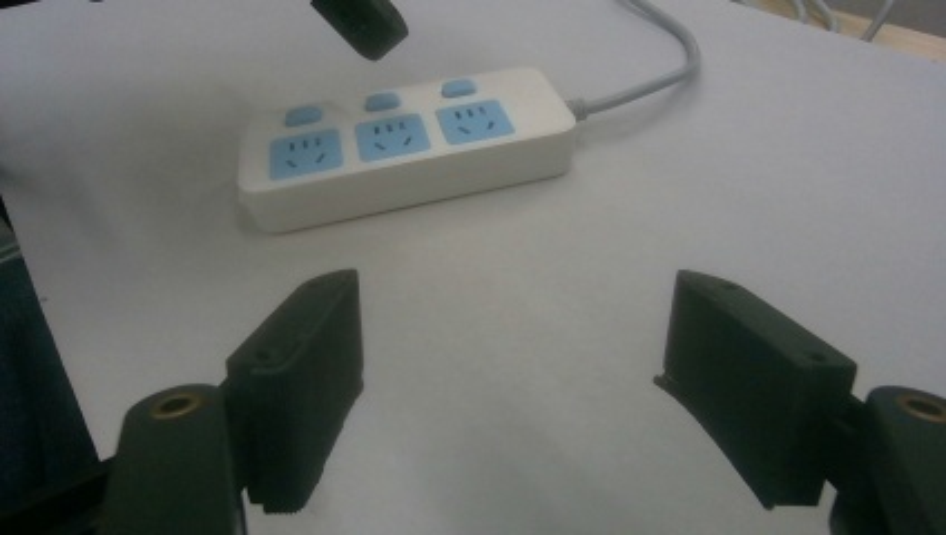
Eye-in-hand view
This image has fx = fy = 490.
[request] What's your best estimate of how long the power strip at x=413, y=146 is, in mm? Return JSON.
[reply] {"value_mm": 163}
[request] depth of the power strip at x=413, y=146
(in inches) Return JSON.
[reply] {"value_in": 9.1}
